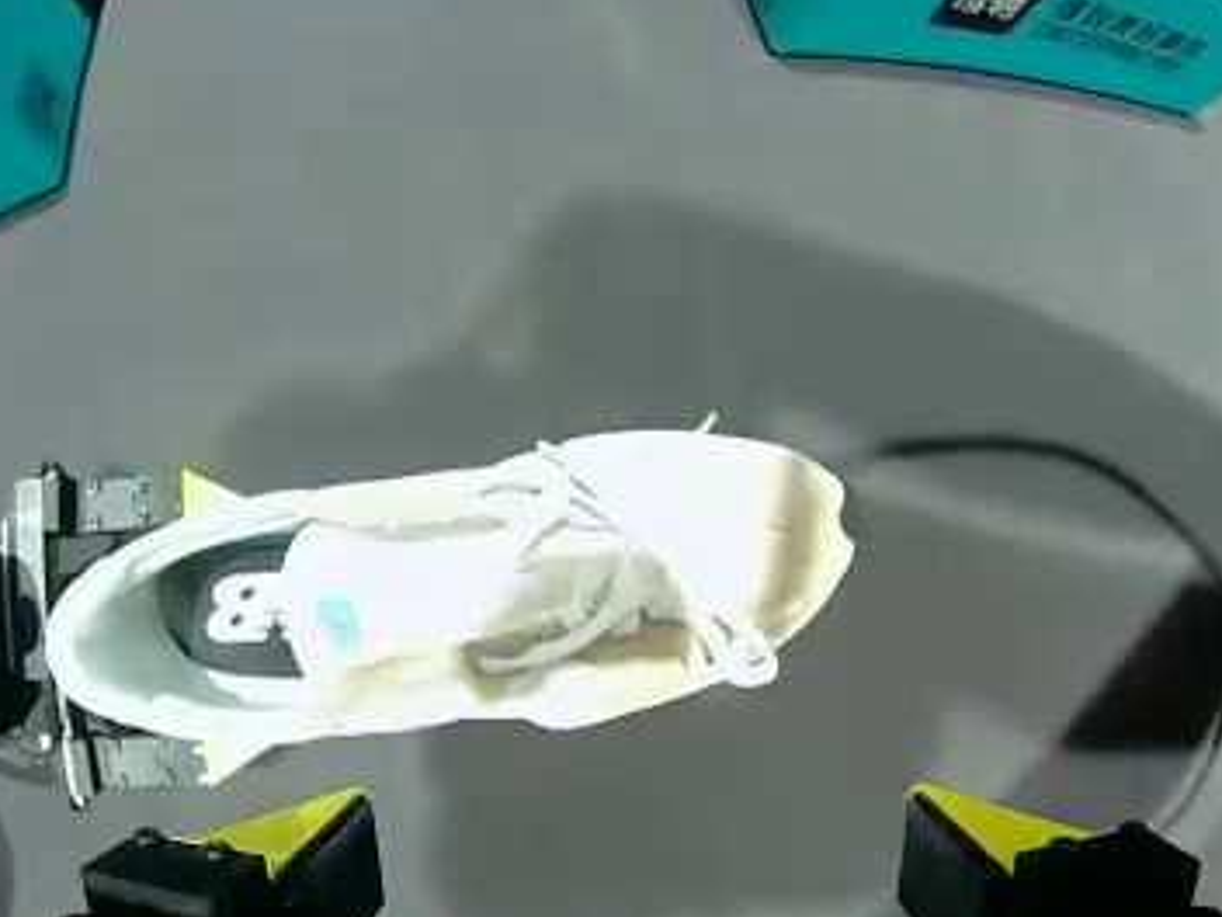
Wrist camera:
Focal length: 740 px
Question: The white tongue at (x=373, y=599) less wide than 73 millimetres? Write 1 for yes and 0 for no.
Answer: 1

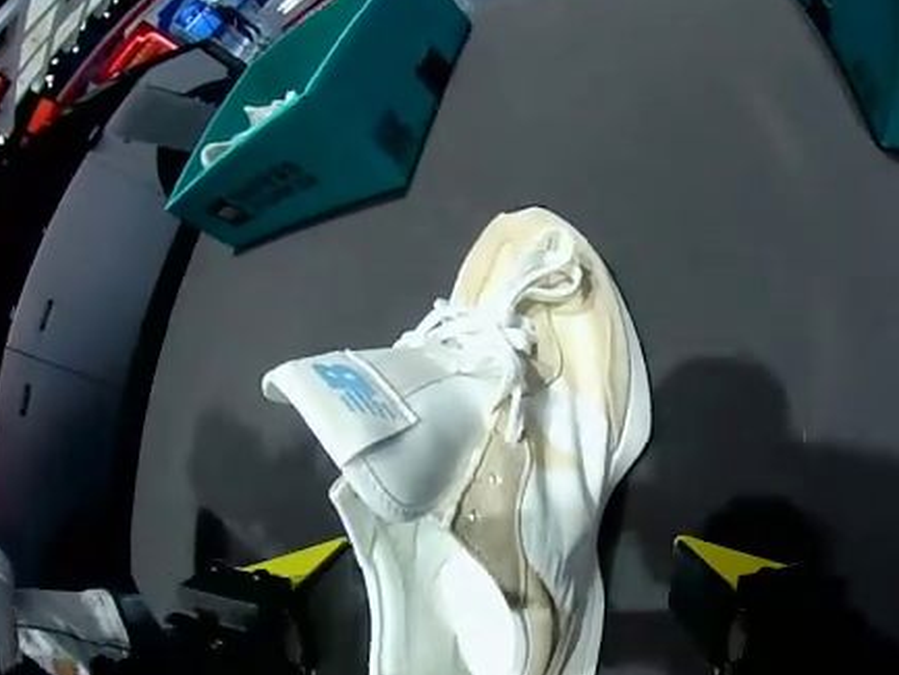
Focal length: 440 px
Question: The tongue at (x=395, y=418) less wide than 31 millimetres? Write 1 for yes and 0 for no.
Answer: 0

